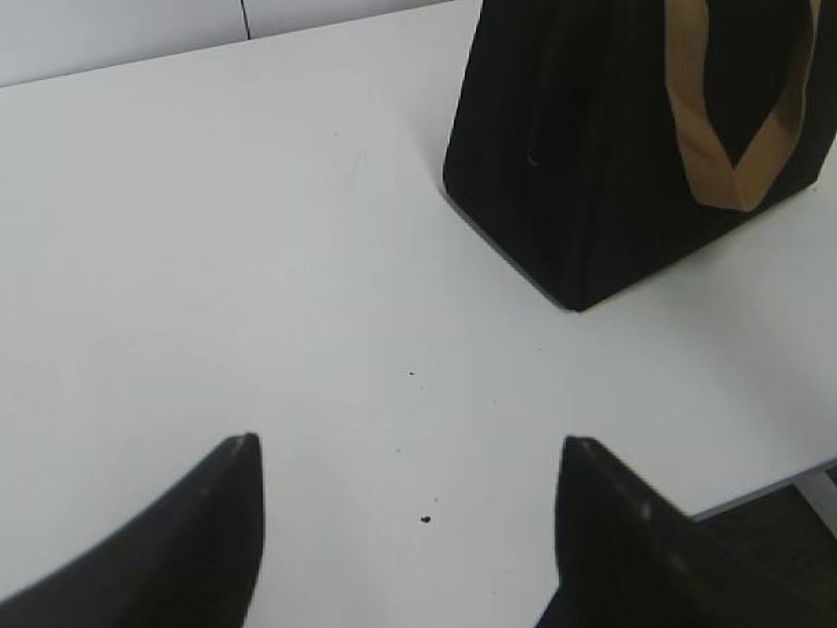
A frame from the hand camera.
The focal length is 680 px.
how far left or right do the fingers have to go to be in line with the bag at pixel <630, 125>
Estimate: 11.1cm to the right.

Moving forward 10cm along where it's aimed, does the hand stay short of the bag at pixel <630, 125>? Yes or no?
yes

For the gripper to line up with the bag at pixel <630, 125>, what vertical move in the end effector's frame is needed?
Approximately 3.9cm up.

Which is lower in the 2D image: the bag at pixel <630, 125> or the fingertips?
The fingertips are lower in the 2D image.

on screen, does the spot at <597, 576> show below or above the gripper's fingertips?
The spot at <597, 576> appears below the gripper's fingertips in the camera image.

